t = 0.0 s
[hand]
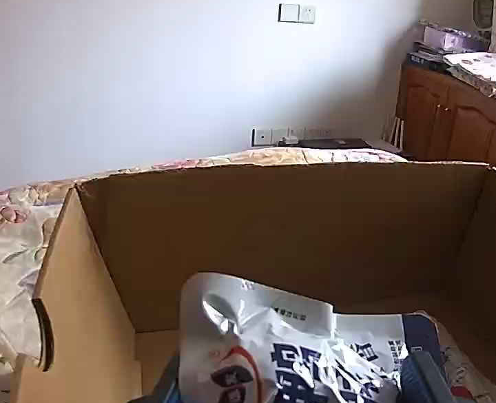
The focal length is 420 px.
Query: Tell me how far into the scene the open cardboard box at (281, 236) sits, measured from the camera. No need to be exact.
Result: Approx. 1 ft
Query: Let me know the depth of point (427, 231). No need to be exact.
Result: Approx. 1 ft
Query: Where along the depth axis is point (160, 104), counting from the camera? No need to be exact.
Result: Approx. 6 ft
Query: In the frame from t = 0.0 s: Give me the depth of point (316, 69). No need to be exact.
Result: Approx. 6 ft
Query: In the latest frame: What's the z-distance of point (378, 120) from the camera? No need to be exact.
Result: Approx. 7 ft
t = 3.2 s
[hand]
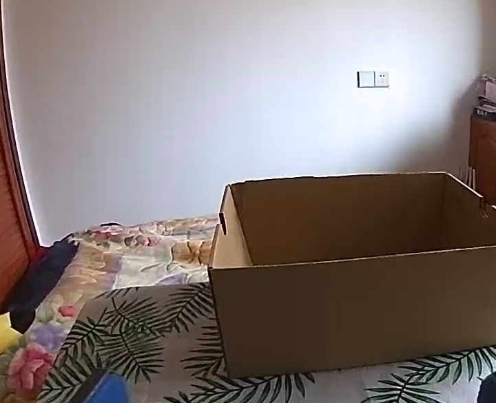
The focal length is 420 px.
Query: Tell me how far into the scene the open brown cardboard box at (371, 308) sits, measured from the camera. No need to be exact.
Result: Approx. 1 ft
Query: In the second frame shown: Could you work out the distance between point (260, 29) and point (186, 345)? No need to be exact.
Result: Approx. 6 ft
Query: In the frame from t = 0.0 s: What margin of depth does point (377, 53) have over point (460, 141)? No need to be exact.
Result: Approx. 1 ft
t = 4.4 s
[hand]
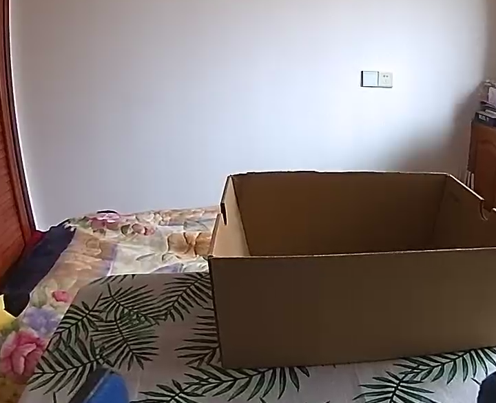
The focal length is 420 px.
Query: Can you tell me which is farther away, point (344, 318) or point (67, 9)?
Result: Point (67, 9)
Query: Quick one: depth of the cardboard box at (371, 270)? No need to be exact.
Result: Approx. 1 ft
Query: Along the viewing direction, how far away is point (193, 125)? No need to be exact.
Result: Approx. 7 ft
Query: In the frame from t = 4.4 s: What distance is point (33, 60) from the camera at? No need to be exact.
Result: Approx. 6 ft
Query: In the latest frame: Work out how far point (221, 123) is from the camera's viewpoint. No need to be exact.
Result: Approx. 7 ft
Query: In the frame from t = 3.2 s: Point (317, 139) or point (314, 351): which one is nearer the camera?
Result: Point (314, 351)
